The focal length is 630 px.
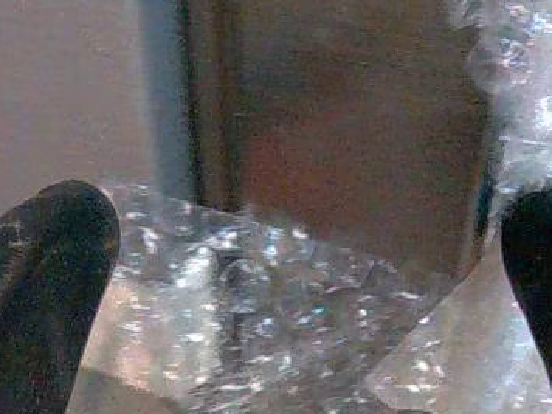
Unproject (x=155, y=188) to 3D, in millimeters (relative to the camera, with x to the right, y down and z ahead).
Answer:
(-25, -4, 133)

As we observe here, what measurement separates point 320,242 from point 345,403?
3.7 cm

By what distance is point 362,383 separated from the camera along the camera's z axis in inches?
5.16

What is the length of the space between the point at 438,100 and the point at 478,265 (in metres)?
0.029

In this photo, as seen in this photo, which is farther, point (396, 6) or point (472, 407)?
point (472, 407)

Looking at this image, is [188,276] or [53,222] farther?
[188,276]

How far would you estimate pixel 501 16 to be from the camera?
0.086 m

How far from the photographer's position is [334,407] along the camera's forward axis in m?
0.137

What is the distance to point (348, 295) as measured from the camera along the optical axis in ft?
0.413

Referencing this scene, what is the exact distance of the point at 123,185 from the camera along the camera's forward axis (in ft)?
0.444

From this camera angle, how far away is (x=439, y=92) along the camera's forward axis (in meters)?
0.095

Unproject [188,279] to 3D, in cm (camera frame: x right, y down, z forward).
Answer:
(-1.9, 1.5, 13.5)

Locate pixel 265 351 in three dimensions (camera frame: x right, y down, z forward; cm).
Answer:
(-0.2, 3.1, 13.8)

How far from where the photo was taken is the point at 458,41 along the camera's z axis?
8.9 centimetres

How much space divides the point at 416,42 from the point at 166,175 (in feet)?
0.199

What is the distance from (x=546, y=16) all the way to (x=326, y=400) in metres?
0.089

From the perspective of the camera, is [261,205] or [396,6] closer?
[396,6]

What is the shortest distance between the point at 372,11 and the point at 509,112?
2.5 centimetres

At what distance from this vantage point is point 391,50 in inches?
3.74

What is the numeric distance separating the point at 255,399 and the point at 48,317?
0.078m

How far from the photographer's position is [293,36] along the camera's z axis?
0.341ft
